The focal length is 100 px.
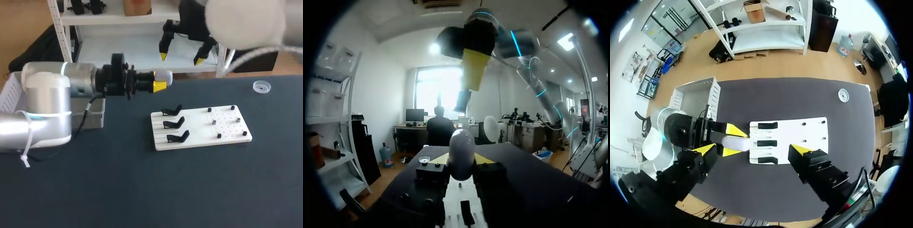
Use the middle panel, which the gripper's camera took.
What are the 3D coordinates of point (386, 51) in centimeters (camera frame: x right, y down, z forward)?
(-178.1, -154.8, 149.7)

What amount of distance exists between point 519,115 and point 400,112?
122.63 inches

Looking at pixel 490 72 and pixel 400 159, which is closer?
pixel 400 159

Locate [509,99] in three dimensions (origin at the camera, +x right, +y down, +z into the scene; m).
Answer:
(1.567, -0.552, 2.904)

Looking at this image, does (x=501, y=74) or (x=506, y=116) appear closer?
(x=506, y=116)

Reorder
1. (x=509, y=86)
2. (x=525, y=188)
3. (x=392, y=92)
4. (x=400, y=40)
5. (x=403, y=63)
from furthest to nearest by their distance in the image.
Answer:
(x=509, y=86)
(x=403, y=63)
(x=392, y=92)
(x=400, y=40)
(x=525, y=188)

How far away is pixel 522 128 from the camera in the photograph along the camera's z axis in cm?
186.2

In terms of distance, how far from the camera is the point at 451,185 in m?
0.274

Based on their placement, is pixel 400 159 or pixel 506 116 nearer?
pixel 400 159

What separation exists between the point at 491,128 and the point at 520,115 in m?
1.113

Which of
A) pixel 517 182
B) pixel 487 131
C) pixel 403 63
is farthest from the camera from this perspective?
pixel 403 63

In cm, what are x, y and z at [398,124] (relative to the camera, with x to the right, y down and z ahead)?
(-172.3, 23.1, 236.0)

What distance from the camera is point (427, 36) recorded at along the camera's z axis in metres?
1.475

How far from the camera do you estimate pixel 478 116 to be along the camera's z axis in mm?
2988

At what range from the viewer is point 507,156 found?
0.485 meters

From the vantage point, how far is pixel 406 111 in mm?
2521

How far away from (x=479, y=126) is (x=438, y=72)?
226.1 cm

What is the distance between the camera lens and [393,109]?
2.171 m

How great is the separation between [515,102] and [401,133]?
3509 millimetres

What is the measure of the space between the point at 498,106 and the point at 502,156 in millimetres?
2757

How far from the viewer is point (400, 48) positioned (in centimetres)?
163.6

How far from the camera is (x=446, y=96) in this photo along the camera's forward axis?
2.978m

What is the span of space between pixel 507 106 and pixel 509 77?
97.7 centimetres
